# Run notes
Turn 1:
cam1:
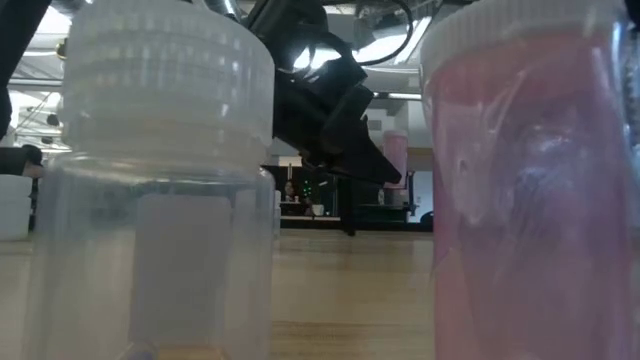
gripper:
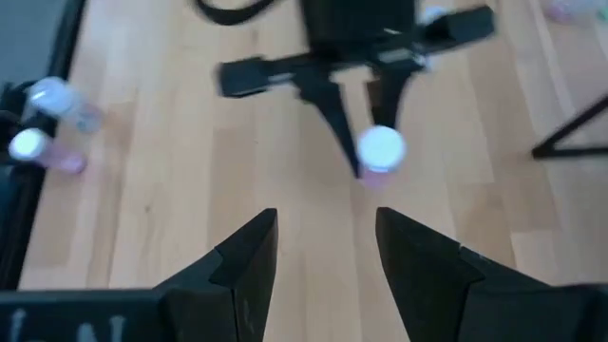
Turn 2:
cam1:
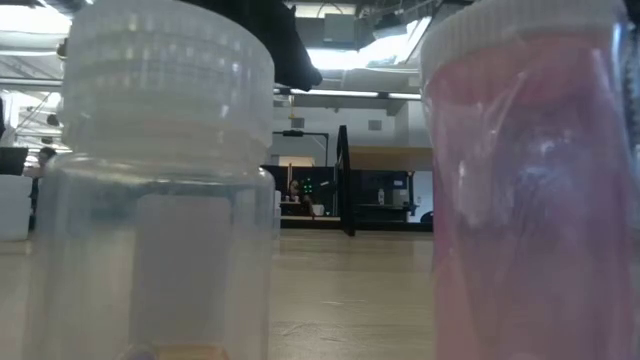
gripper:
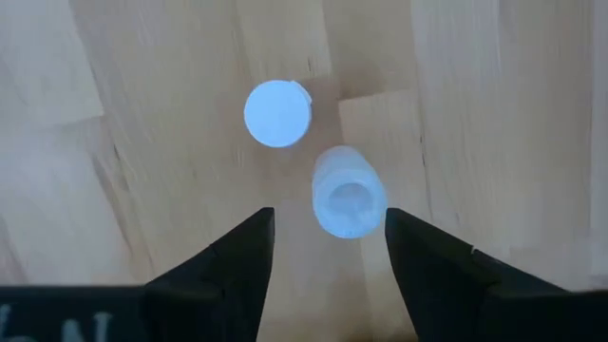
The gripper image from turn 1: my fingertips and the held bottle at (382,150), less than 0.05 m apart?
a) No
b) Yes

a) No

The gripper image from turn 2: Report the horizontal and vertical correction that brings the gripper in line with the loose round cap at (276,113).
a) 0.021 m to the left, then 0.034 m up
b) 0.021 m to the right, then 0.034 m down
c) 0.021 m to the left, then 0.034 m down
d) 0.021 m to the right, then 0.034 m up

a) 0.021 m to the left, then 0.034 m up

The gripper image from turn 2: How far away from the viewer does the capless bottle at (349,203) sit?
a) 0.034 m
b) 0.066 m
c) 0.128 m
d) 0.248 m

c) 0.128 m

